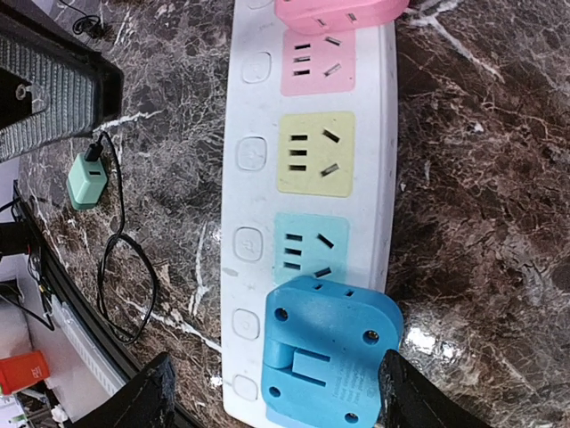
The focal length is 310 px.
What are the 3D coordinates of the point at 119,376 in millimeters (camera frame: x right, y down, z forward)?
(-186, 192, 294)

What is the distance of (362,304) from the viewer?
0.325 ft

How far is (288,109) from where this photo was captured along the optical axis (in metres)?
0.12

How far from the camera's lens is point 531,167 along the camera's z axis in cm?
9.9

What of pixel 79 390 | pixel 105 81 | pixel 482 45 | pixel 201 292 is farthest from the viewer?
pixel 79 390

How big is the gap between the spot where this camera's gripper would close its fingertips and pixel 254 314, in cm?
5.1

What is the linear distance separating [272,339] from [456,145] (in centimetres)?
11.5

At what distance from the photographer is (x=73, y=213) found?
0.32 metres

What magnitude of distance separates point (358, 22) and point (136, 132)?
20.1 centimetres

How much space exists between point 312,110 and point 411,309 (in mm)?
103

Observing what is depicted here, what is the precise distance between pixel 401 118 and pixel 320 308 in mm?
92

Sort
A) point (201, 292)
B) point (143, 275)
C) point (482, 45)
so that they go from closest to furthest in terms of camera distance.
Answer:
point (482, 45)
point (201, 292)
point (143, 275)

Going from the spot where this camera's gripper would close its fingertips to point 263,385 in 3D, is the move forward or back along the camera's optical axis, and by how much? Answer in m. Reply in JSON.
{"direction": "forward", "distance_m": 0.030}

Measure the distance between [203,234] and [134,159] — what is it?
101mm

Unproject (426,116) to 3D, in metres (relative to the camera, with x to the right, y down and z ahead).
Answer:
(0.068, -0.044, 0.122)

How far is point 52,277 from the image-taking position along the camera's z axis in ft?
1.30

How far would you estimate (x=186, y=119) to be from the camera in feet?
0.66

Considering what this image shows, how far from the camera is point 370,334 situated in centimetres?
10.0

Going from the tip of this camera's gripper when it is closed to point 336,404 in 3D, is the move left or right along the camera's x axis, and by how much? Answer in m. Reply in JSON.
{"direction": "right", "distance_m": 0.024}

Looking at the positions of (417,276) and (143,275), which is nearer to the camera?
(417,276)

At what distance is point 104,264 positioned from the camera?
27.6cm

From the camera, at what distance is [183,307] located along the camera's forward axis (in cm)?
21.7

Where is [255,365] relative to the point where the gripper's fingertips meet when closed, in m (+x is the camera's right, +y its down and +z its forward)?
(-0.012, 0.026, 0.052)

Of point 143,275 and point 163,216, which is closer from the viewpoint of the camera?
point 163,216

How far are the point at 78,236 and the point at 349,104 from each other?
343 millimetres

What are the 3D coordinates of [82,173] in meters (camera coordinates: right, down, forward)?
(-0.183, -0.039, 0.246)

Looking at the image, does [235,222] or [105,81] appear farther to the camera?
[235,222]
